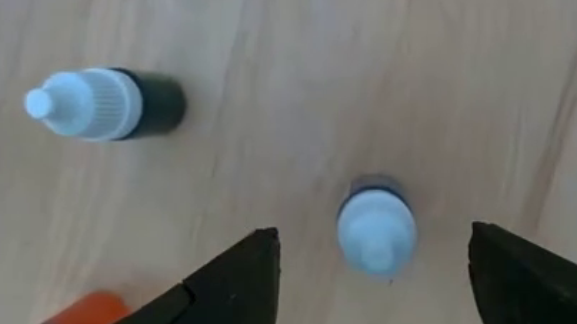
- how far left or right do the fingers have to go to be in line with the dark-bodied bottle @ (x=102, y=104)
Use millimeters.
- It comes to 61 millimeters left.
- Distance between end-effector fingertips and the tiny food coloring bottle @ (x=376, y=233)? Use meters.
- Approximately 0.010 meters.
